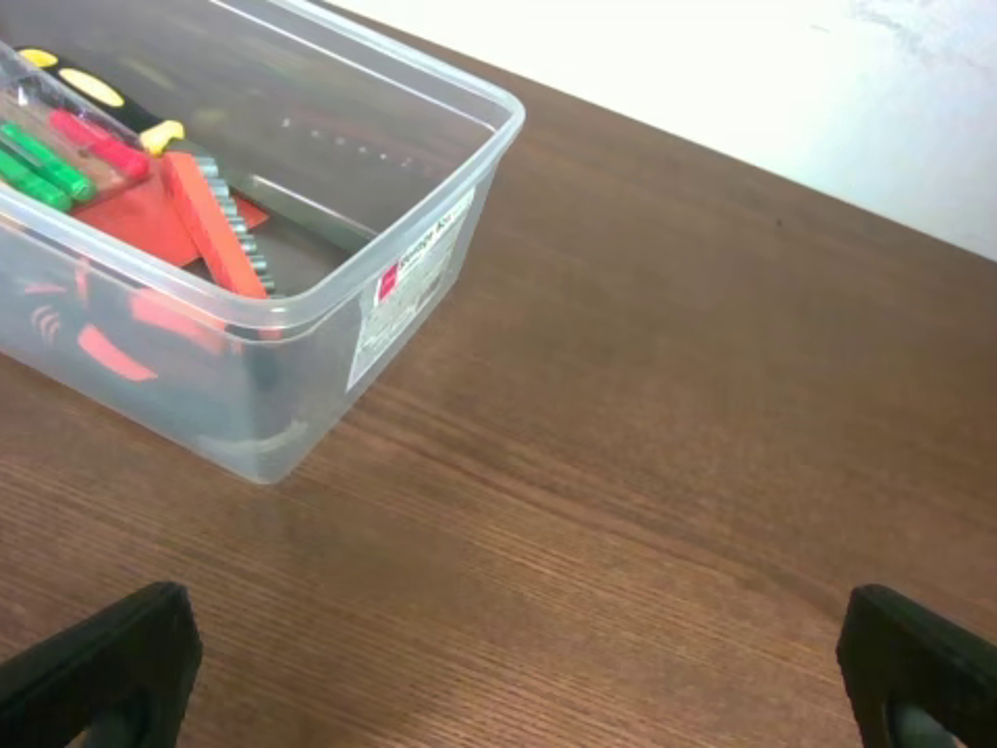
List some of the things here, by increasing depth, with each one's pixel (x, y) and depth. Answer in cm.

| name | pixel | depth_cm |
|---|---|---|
| orange plastic tool | [194, 200] | 31.4 |
| black and yellow tool | [154, 134] | 35.0 |

